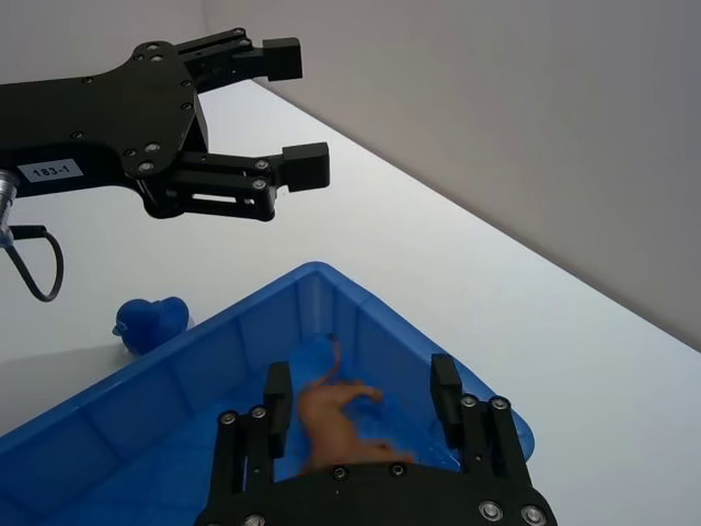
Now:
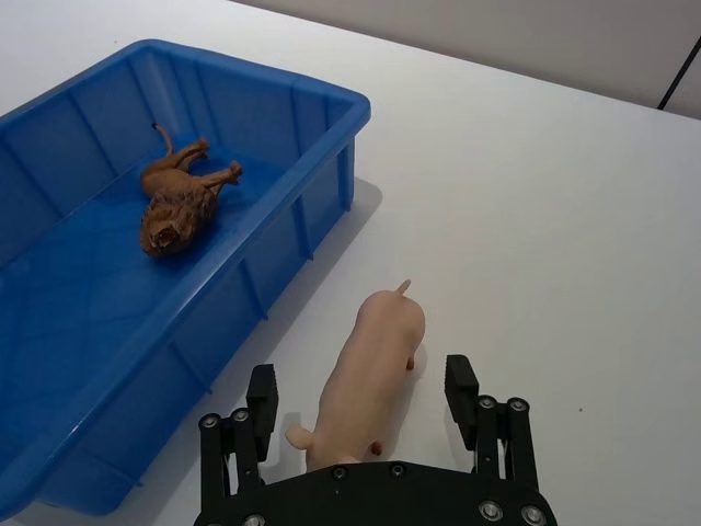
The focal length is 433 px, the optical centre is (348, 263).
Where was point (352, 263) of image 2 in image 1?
out of view
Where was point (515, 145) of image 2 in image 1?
[682, 468]
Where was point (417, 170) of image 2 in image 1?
[557, 469]
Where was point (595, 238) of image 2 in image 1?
out of view
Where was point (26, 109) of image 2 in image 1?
[197, 335]
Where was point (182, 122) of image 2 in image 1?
[325, 333]
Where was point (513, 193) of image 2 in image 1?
out of view
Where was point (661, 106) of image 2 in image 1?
out of view
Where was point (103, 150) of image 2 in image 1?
[247, 360]
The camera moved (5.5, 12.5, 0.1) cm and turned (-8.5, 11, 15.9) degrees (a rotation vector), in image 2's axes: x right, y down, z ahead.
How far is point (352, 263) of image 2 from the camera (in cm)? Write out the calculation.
Same point in image 1: out of view, so can't triangulate
Depth ≈ 26.2 cm
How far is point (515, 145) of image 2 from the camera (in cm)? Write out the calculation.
Same point in image 1: (682, 468)
Lens distortion: small
Without the rotation = (682, 468) rotated by (8.5, -11, -15.9) degrees = (583, 304)
Disparity in y = 304 - 145 = 159 px
Pixels from centre = 304 - 263 = 41 px
Depth = (focal length · move down - pixels from centre · move ahead) / disparity = (433 · 12.5 - 41 · 0.1) / 159 = (5412.5 - 4.1) / 159 = 5408.4 / 159 = 34.0 cm
